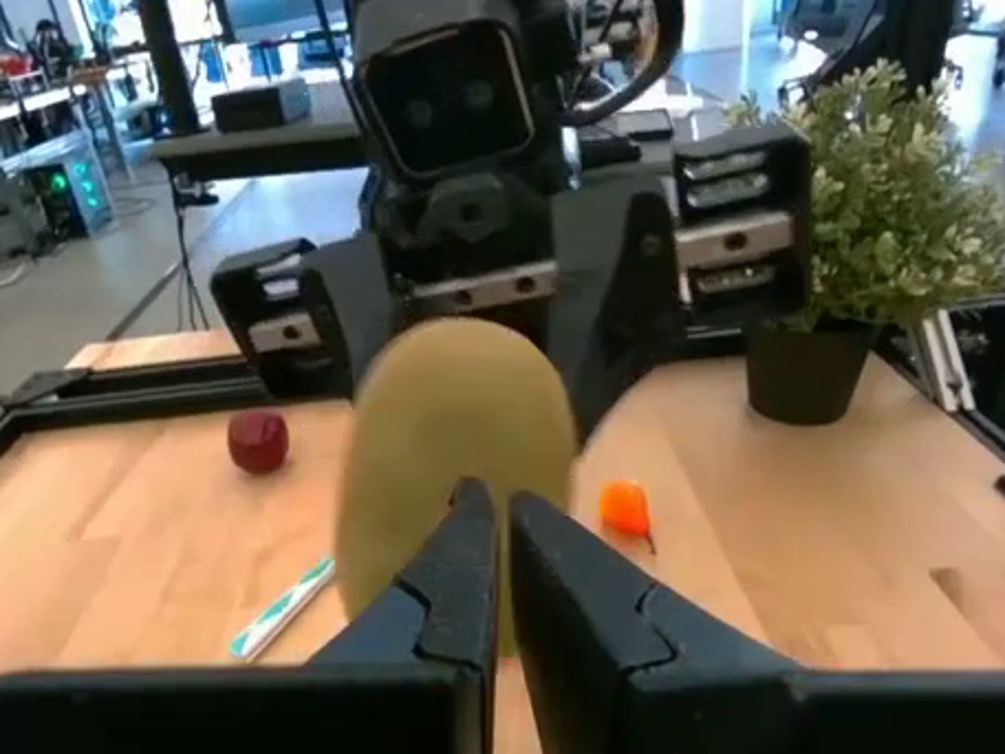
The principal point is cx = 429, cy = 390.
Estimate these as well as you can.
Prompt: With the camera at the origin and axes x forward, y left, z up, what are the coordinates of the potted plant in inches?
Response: [14.8, -10.3, 3.4]

